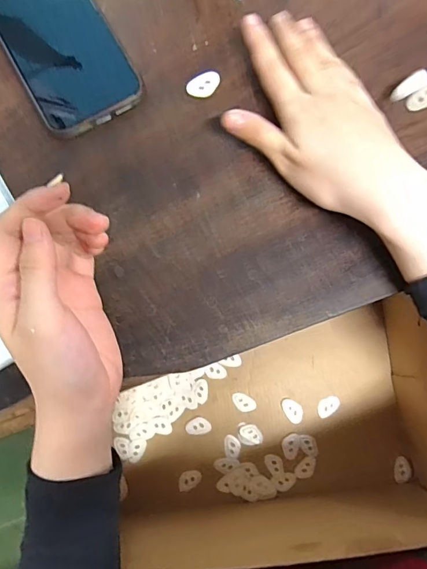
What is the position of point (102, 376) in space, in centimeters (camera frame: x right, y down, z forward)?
(-6.5, 5.4, 25.2)

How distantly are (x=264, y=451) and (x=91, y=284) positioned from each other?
279 millimetres

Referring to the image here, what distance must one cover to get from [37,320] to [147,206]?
12.7cm

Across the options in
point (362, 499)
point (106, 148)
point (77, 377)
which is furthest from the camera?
point (362, 499)

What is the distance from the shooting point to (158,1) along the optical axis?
344 mm

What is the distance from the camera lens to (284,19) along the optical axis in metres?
0.329

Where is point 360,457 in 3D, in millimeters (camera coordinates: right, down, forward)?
(157, 184, 458)

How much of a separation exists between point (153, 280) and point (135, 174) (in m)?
0.082

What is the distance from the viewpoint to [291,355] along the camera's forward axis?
18.44 inches

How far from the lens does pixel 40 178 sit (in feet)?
1.035

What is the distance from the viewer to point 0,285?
0.231m

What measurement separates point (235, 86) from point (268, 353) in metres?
0.269

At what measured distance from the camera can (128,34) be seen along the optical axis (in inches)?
13.19

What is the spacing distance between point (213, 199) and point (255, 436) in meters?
0.267

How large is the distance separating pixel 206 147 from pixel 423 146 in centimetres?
16.3

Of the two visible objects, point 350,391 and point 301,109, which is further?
point 350,391

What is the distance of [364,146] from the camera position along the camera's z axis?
0.882 ft

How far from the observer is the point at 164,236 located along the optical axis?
30.9 centimetres

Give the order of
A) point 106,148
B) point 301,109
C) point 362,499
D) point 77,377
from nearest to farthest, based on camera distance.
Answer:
point 77,377 < point 301,109 < point 106,148 < point 362,499

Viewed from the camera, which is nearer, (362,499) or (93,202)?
(93,202)

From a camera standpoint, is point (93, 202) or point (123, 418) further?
point (123, 418)

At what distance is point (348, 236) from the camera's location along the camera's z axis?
12.18 inches

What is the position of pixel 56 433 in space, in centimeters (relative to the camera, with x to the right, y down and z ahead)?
(-9.1, 8.7, 24.9)
